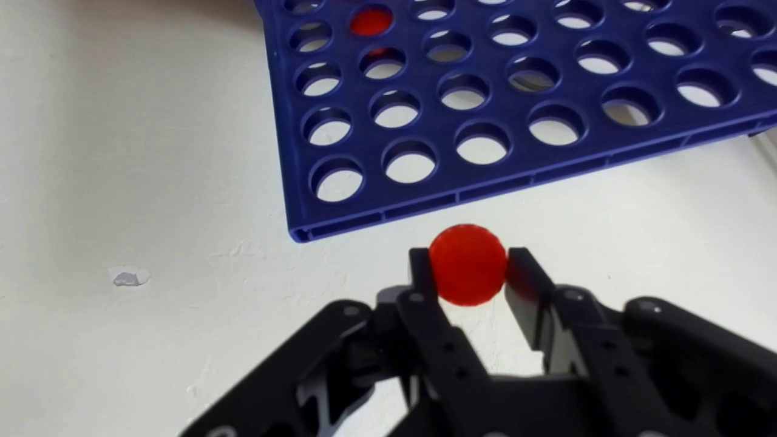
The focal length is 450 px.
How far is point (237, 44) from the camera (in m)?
0.377
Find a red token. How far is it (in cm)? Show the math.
Location: (468, 255)
Edge pixels: (460, 225), (479, 304)
Span in the image = √((479 − 460)² + (304 − 225)²) = 81 px
Real span ≈ 2.9 cm
Depth = focal length × real span / span in the image = 450 × 2.9 / 81 = 16.1 cm
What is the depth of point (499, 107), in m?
0.208
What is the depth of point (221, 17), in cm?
37.2
